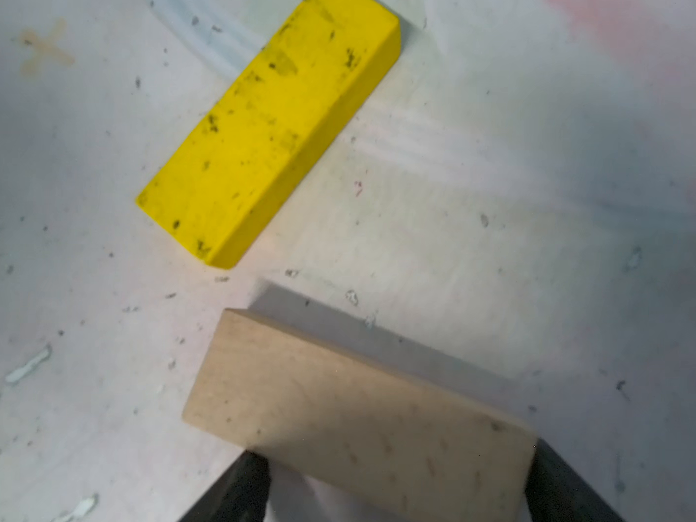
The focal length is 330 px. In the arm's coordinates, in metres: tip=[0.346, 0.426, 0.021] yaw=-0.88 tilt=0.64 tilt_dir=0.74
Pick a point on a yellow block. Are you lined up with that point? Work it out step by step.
Yellow block: pixel (267, 120)
Where the gripper would land if lowered vertically: (387, 454)
Offset right in the image ≈ -0.036 m
Offset up in the image ≈ 0.091 m
Image right, in the arm's axes = (cos(yaw), sin(yaw)) = (cos(-0.88), sin(-0.88)) = (0.637, -0.771)
Image up, in the arm's axes = (-sin(yaw), cos(yaw)) = (0.771, 0.637)
Move = offset right × image right + offset up × image up = -0.036 × (0.637, -0.771) + 0.091 × (0.771, 0.637) = (0.047, 0.086) m
New position = tip + move = (0.346, 0.426) + (0.047, 0.086) = (0.393, 0.512) m
Length of the move = √(0.047² + 0.086²) = 0.098 m
Lined up (within 0.02 m)? 0.098 ≥ 0.02, so no
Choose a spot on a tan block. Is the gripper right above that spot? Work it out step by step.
Tan block: pixel (360, 420)
Where the gripper would land if lowered vertically: (387, 454)
Offset right in the image ≈ -0.007 m
Offset up in the image ≈ 0.012 m
Image right, in the arm's axes = (cos(yaw), sin(yaw)) = (cos(-0.88), sin(-0.88)) = (0.637, -0.771)
Image up, in the arm's axes = (-sin(yaw), cos(yaw)) = (0.771, 0.637)
Move = offset right × image right + offset up × image up = -0.007 × (0.637, -0.771) + 0.012 × (0.771, 0.637) = (0.005, 0.013) m
New position = tip + move = (0.346, 0.426) + (0.005, 0.013) = (0.351, 0.439) m
Length of the move = √(0.005² + 0.013²) = 0.014 m
Lined up (within 0.02 m)? 0.014 < 0.02, so yes
